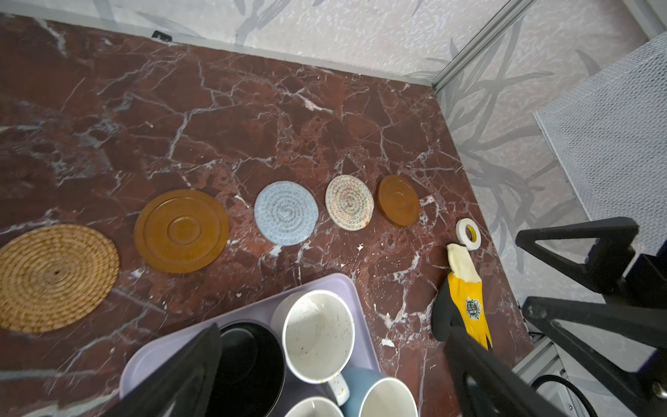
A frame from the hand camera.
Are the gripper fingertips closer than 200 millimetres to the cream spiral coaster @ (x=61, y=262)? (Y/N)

N.

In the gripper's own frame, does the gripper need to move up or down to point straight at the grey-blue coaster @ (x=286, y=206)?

Down.

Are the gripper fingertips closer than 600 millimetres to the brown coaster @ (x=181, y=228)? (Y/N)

Y.

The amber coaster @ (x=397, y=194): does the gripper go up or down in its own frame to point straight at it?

Down.

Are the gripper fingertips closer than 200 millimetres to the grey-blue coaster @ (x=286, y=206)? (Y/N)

N.

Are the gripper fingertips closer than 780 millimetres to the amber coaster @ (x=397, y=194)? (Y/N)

Y.

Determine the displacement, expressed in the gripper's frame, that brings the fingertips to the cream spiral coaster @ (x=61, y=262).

Left 303 millimetres / down 82 millimetres / forward 151 millimetres.

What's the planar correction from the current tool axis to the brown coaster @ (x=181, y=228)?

Left 203 millimetres / down 79 millimetres.

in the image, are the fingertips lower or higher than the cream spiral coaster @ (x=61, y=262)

Lower.

